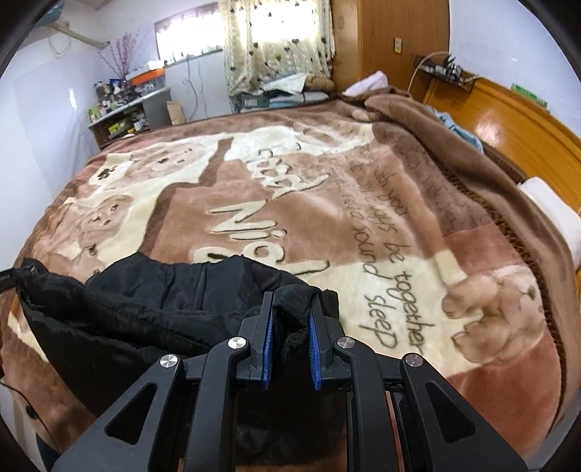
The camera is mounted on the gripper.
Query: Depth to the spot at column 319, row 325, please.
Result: From the viewpoint of this photo, the spot at column 319, row 325 is 4 in away.
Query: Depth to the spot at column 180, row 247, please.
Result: From the viewpoint of this photo, the spot at column 180, row 247 is 18 in away.
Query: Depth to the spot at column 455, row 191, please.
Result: From the viewpoint of this photo, the spot at column 455, row 191 is 17 in away.
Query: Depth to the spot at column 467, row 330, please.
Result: From the viewpoint of this photo, the spot at column 467, row 330 is 10 in away.
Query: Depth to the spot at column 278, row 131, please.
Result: From the viewpoint of this photo, the spot at column 278, row 131 is 33 in away.
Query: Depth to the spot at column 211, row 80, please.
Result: From the viewpoint of this photo, the spot at column 211, row 80 is 59 in away.
